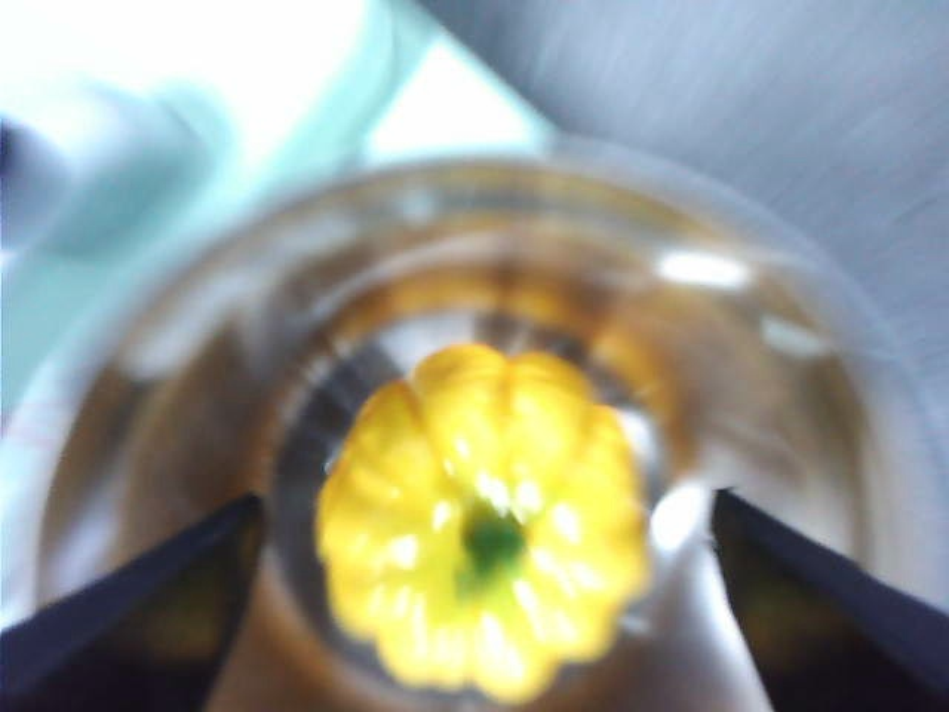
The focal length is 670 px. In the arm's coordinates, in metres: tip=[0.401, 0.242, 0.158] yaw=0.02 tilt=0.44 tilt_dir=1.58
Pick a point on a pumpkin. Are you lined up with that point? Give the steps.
Pumpkin: pixel (487, 571)
Going straight down, the gripper lands at: (490, 502)
Gap right in the image ≈ 0.000 m
Gap up in the image ≈ -0.015 m
Image right, in the arm's axes = (cos(yaw), sin(yaw)) = (cos(0.02), sin(0.02)) = (1.000, 0.020)
Image up, in the arm's axes = (-sin(yaw), cos(yaw)) = (-0.020, 1.000)
Move = gap right · image right + gap up · image up = 0.000 · (1.000, 0.020) + (-0.015) · (-0.020, 1.000) = (0.000, -0.015) m
New position = tip + move = (0.401, 0.242) + (0.000, -0.015) = (0.401, 0.227) m
Distance to move = √(0.000² + (-0.015)²) = 0.015 m
Lined up (within 0.02 m)? 0.015 < 0.02, so yes
